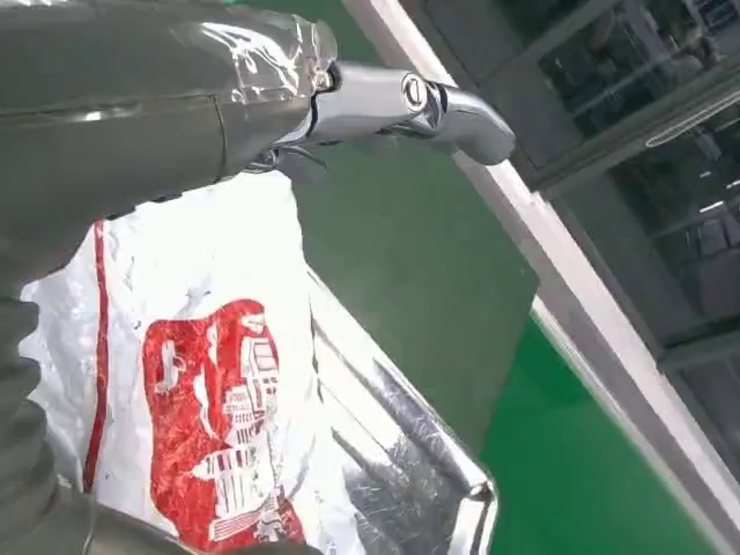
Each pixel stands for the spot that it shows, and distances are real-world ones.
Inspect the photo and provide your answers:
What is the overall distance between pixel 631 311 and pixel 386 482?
104.97 inches

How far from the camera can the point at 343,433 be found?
1.039 ft

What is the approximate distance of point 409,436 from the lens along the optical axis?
33.8 centimetres

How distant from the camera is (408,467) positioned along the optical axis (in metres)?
0.333

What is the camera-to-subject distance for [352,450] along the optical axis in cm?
31.6

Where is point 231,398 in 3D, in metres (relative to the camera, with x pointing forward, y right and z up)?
(0.270, -0.075, -0.066)

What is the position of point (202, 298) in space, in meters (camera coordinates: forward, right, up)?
(0.278, -0.093, -0.012)

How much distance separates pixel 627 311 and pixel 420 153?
236.8cm

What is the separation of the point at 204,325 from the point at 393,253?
286mm

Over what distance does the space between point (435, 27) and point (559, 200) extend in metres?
1.027

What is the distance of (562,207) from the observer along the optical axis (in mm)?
2475

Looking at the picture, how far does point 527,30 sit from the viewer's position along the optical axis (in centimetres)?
220.1

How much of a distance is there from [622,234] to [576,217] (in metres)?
0.252

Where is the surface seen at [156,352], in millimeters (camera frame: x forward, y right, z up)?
(253, -108, -38)

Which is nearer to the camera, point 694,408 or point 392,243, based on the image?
point 392,243

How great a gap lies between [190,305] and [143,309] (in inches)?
0.97

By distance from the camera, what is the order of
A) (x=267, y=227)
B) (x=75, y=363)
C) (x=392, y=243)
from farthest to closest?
(x=392, y=243), (x=267, y=227), (x=75, y=363)

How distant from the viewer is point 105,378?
234 mm

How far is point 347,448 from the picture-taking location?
31.5 cm

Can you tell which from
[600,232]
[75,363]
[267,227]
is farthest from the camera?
[600,232]

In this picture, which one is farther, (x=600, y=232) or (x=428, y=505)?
(x=600, y=232)

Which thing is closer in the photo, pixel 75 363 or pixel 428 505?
pixel 75 363

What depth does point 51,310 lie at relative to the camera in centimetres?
22.6
